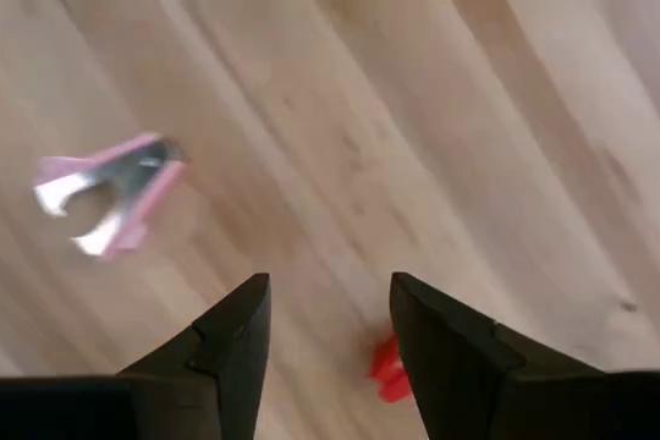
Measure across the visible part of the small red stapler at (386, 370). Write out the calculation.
Real span ≈ 2.5 cm
Opposite edges: (380, 344), (395, 401)
Apparent span = √((395 − 380)² + (401 − 344)²) = 59 px
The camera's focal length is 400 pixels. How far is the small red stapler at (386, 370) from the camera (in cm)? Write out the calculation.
Distance from the camera = focal length × real span / apparent span = 400 × 2.5 / 59 = 16.9 cm
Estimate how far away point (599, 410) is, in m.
0.042
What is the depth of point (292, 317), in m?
0.186
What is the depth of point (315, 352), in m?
0.187
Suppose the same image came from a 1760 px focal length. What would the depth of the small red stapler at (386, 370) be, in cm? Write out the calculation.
Distance from the camera = focal length × real span / apparent span = 1760 × 2.5 / 59 = 74.6 cm
